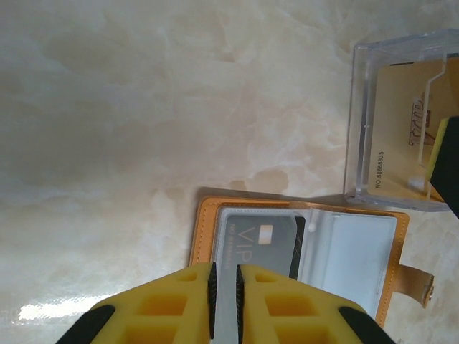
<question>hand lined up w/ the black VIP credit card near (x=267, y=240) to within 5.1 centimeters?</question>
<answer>yes</answer>
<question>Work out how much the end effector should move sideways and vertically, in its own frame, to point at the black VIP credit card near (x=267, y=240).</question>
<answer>2.3 centimeters to the right, 3.2 centimeters down</answer>
